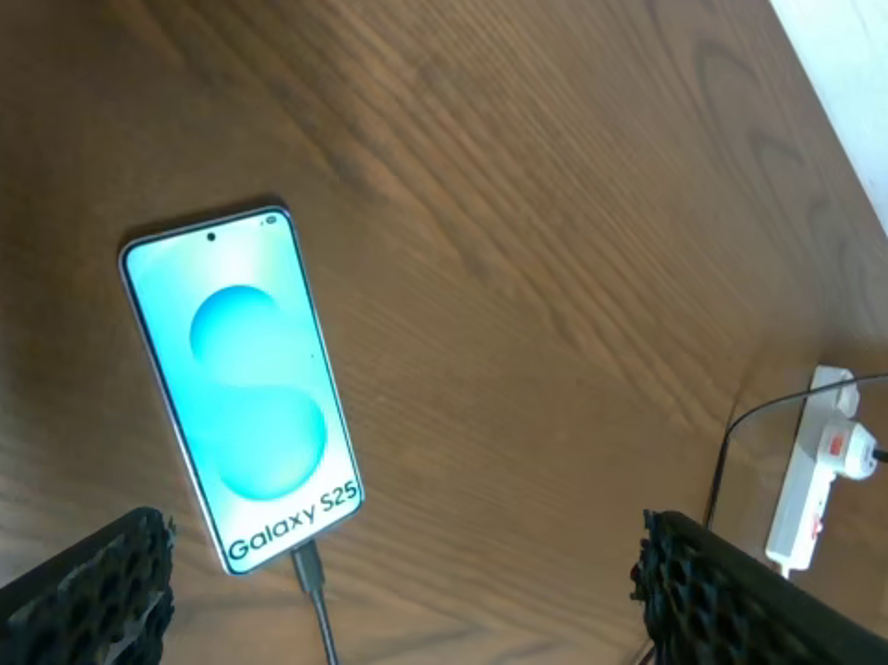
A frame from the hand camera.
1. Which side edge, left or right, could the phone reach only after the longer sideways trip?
Right
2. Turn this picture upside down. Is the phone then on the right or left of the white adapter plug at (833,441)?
Right
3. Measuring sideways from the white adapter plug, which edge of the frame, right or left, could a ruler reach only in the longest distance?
Left
